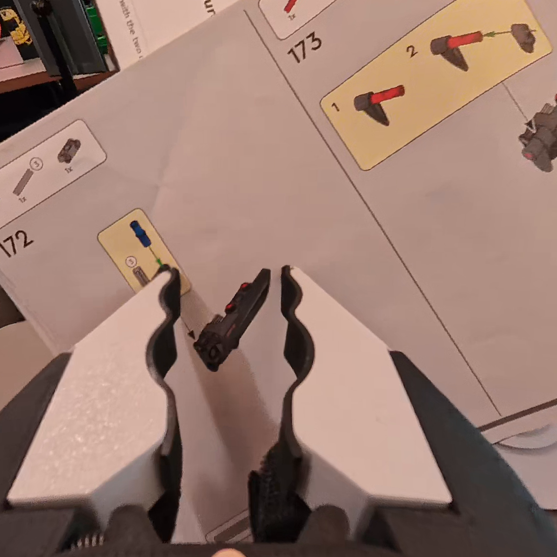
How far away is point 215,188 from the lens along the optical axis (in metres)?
0.14

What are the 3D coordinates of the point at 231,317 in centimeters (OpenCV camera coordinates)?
(-1.9, 1.5, 14.0)

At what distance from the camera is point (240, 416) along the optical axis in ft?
0.47

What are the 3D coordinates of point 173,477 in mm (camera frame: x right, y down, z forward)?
(-22, 40, 71)

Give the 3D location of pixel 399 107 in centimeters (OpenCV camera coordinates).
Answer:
(4.1, -6.1, 15.2)

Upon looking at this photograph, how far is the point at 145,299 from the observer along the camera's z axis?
10.8 cm

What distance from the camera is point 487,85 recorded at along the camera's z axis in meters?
0.15

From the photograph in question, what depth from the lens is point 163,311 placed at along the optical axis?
0.10 meters

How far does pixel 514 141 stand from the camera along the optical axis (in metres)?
0.15

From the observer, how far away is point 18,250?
132 millimetres

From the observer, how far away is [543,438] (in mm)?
321

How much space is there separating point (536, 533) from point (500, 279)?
10.8 centimetres

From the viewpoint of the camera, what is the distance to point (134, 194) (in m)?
0.14
